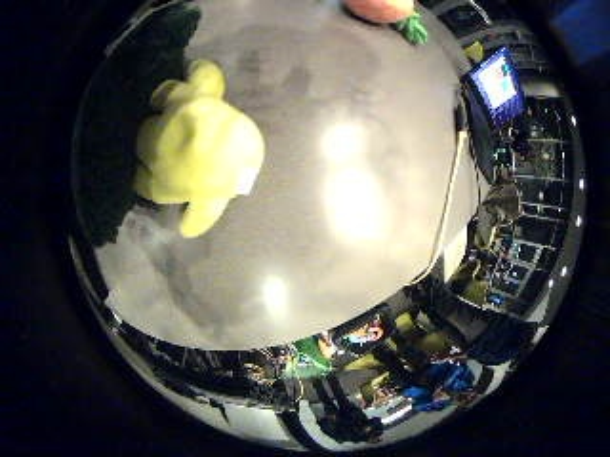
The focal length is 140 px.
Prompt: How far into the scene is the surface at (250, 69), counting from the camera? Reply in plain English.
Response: The estimated depth of the surface at (250, 69) from the camera is 85 mm.

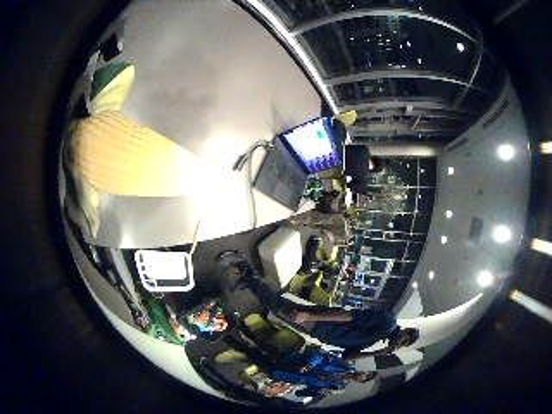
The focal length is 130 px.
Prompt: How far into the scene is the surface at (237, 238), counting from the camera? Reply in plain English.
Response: The estimated depth of the surface at (237, 238) from the camera is 1103 mm.

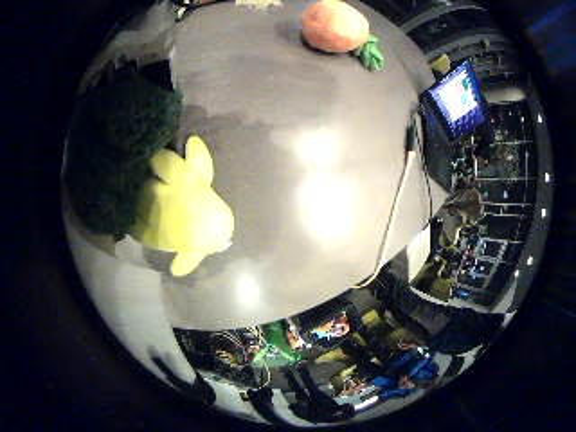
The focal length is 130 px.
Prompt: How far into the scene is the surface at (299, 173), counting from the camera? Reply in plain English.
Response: The estimated depth of the surface at (299, 173) from the camera is 149 mm.

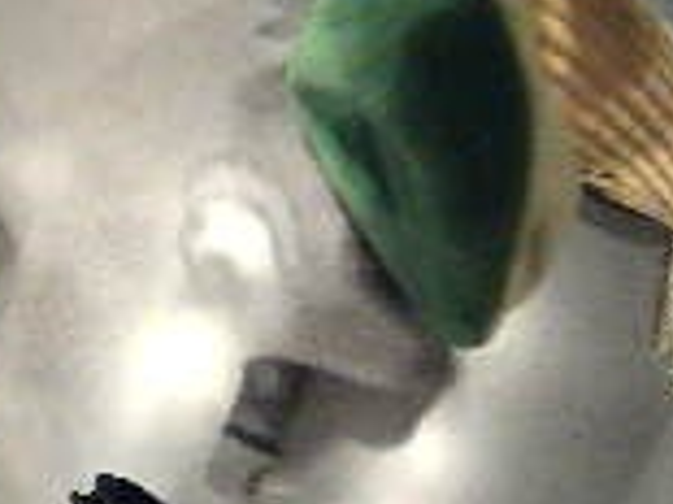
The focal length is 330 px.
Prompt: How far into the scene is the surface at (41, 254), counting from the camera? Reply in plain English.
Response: The estimated depth of the surface at (41, 254) from the camera is 81 mm.

